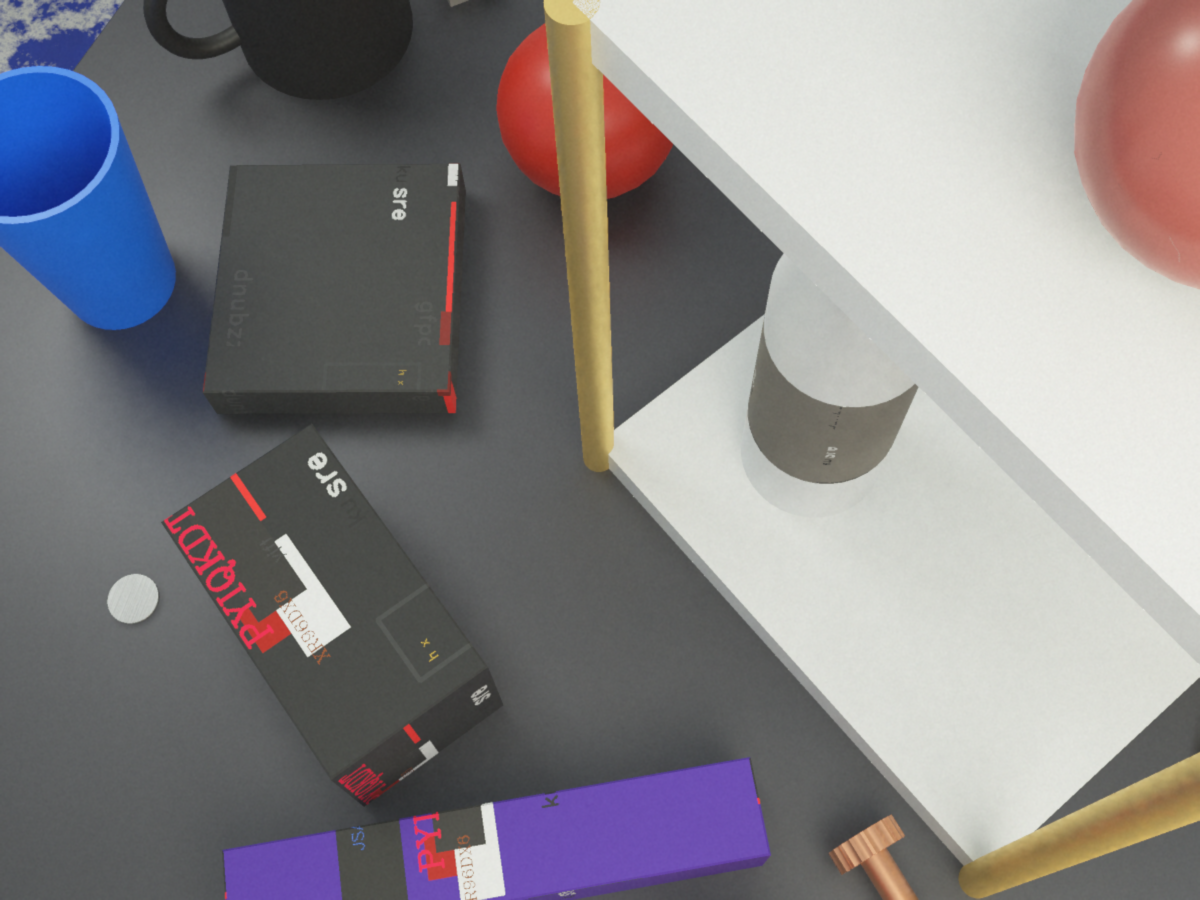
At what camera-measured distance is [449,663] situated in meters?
0.52

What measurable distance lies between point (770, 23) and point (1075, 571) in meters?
0.32

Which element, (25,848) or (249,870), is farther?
(25,848)

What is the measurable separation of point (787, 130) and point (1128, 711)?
1.098ft

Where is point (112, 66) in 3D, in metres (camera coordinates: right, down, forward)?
(-0.243, -0.191, 0.709)

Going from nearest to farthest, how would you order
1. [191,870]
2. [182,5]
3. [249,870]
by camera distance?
[249,870]
[191,870]
[182,5]

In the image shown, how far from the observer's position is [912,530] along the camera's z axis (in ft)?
1.94

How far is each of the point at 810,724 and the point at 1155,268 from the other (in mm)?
324

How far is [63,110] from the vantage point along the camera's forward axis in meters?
0.59

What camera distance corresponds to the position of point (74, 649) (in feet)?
1.96

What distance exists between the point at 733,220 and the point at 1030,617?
22.8 cm

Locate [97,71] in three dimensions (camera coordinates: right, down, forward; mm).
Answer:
(-250, -188, 708)

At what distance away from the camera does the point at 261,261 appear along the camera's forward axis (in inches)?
25.08

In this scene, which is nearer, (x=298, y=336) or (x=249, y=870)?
(x=249, y=870)

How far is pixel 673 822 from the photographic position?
52.7 centimetres

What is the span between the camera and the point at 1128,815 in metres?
0.37

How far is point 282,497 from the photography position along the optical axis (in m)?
0.55
